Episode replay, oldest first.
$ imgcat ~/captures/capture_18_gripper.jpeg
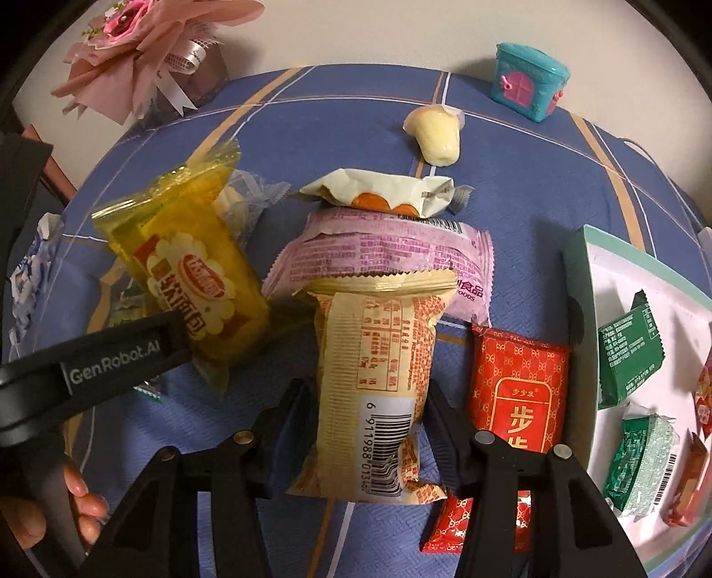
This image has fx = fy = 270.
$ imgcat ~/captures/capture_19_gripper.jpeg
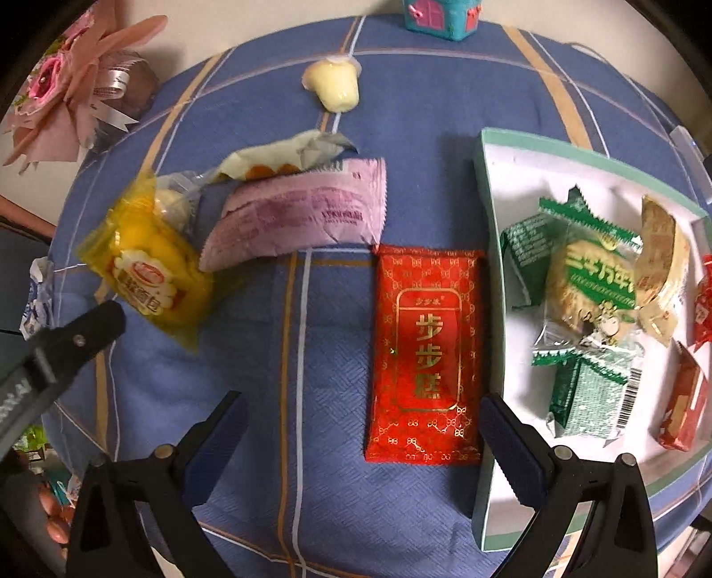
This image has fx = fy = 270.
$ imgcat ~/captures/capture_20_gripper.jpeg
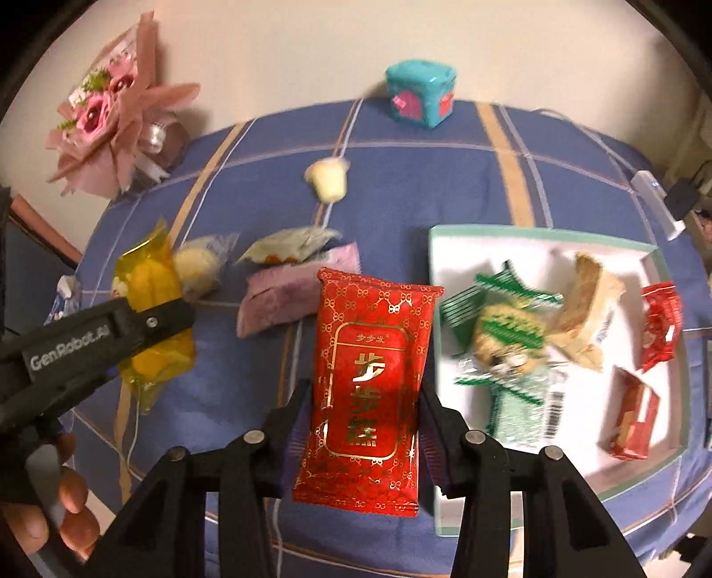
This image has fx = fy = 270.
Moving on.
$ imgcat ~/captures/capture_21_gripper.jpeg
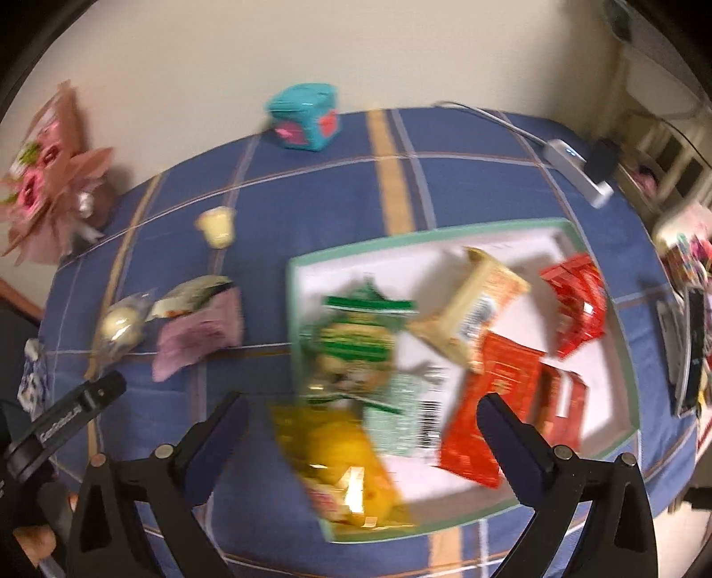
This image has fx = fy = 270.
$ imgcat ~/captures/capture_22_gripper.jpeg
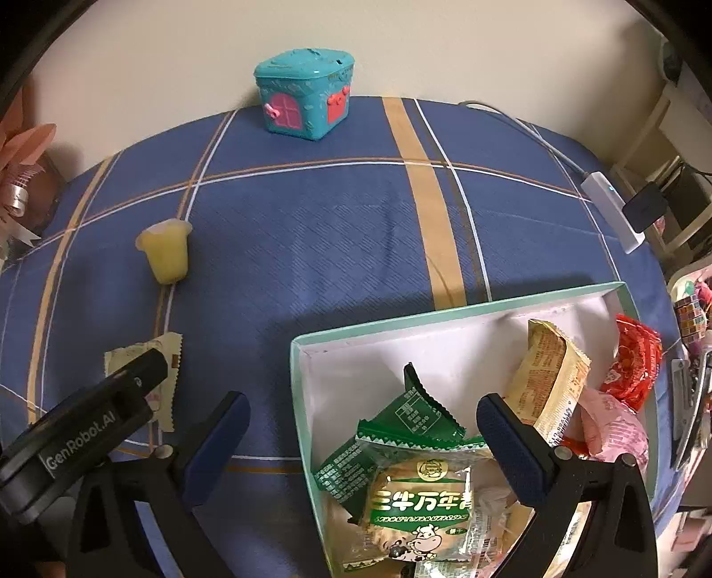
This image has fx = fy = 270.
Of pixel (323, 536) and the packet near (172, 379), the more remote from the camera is the packet near (172, 379).
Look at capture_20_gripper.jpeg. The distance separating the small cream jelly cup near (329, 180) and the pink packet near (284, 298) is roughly 135 millimeters.
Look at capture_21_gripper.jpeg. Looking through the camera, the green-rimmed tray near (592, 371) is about 189 millimeters away.
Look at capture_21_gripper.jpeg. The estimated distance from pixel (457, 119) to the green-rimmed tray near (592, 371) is 409 millimeters.
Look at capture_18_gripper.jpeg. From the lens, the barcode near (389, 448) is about 85 millimeters away.
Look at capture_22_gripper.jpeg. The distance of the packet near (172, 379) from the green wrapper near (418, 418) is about 148 millimeters.
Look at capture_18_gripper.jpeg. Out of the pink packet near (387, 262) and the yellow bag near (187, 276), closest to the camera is the yellow bag.
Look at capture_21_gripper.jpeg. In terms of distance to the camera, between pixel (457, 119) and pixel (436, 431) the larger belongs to pixel (457, 119).
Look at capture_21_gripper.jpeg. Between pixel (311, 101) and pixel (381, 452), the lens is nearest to pixel (381, 452).
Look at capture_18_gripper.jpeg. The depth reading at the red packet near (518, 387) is 109 millimeters.
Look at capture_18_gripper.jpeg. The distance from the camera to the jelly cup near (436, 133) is 157 millimeters.
